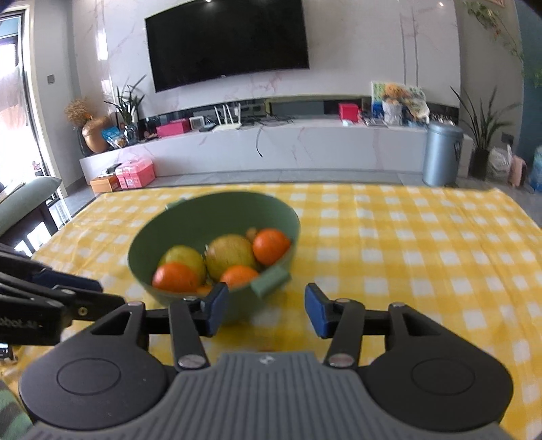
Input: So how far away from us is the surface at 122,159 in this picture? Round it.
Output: around 190 centimeters
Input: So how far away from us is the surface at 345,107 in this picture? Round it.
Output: around 155 centimeters
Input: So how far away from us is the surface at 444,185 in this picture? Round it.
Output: around 127 centimeters
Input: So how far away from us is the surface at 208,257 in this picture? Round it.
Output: around 29 centimeters
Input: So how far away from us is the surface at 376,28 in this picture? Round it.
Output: around 122 centimeters
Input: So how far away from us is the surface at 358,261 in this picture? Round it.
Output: around 32 centimeters
